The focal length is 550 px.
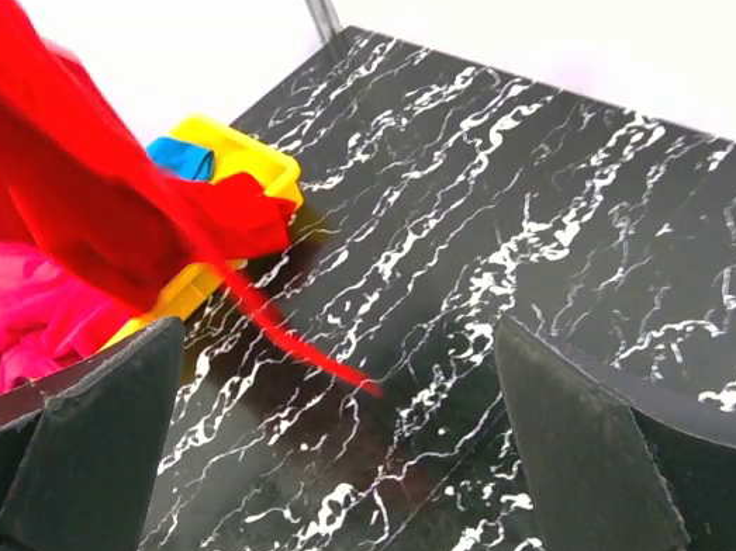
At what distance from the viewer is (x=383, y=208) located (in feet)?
2.104

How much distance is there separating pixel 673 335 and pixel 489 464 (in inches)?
7.41

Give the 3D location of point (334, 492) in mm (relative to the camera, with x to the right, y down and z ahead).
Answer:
(-29, 185, 474)

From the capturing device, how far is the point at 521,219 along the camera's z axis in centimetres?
57.7

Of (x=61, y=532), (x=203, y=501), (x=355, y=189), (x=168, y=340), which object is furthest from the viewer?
(x=355, y=189)

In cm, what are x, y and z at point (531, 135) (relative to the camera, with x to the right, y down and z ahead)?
(18.8, -16.2, 64.0)

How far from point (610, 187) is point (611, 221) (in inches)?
1.72

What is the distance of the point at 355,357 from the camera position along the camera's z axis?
54.2 cm

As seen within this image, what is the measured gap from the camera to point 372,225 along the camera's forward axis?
0.632 metres

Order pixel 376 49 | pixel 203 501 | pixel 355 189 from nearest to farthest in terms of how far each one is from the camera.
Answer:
pixel 203 501, pixel 355 189, pixel 376 49

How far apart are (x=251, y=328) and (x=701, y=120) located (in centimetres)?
51.6

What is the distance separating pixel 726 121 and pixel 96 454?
24.91 inches

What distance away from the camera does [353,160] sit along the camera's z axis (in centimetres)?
70.2

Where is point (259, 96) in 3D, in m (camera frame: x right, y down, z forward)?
(-0.171, -0.283, 0.852)

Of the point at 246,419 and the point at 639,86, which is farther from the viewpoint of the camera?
the point at 639,86

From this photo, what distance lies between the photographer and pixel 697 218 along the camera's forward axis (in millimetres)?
521

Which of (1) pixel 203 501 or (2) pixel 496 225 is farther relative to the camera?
(2) pixel 496 225

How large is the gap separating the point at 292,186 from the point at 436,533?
395 millimetres

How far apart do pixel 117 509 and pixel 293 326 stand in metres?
0.478

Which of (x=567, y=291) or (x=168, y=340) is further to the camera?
(x=567, y=291)

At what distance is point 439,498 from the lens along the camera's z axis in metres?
0.448

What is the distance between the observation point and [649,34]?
0.536 meters

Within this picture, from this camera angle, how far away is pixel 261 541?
0.467 metres
